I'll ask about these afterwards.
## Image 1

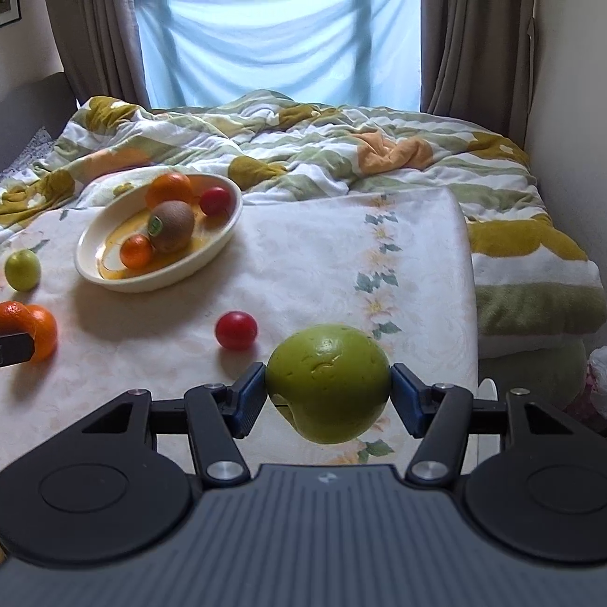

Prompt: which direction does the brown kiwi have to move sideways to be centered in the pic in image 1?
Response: right

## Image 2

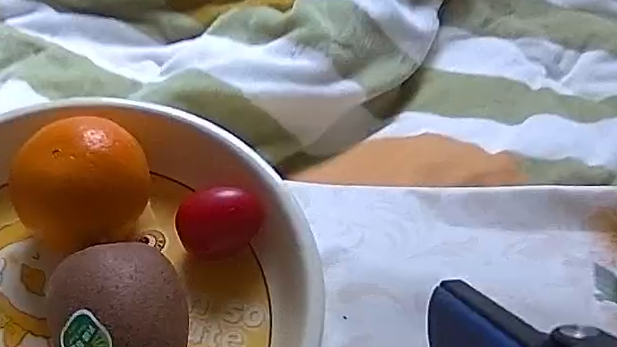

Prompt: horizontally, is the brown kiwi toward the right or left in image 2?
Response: left

